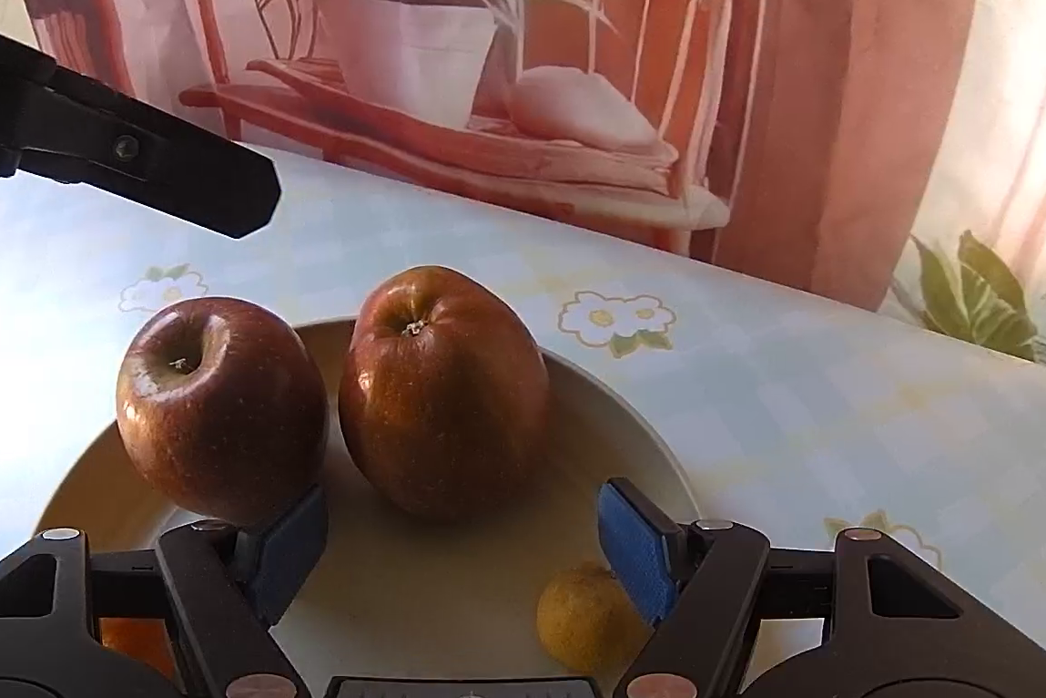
The large red apple seen at column 446, row 384 measures 5.5 cm across.
The white plate appears at a camera distance of 18.0 cm.
